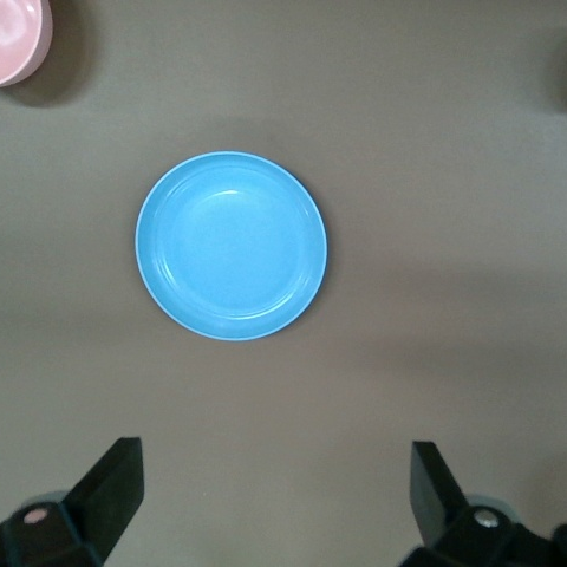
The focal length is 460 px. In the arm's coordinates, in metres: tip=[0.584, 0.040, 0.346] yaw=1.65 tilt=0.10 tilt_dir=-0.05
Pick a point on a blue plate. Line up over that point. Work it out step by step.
Blue plate: pixel (230, 236)
Going straight down, the gripper lands at: (302, 274)
Gap right in the image: about -0.075 m
Gap up in the image: about 0.041 m
Image right, in the arm's axes = (cos(yaw), sin(yaw)) = (cos(1.65), sin(1.65)) = (-0.079, 0.997)
Image up, in the arm's axes = (-sin(yaw), cos(yaw)) = (-0.997, -0.079)
Move = gap right * image right + gap up * image up = -0.075 * (-0.079, 0.997) + 0.041 * (-0.997, -0.079) = (-0.035, -0.078) m
Goal = tip + move = (0.584, 0.040) + (-0.035, -0.078) = (0.549, -0.038) m
Length of the move = sqrt((-0.035)^2 + (-0.078)^2) = 0.085 m
Already lined up (within 0.02 m)? 0.085 >= 0.02, so no
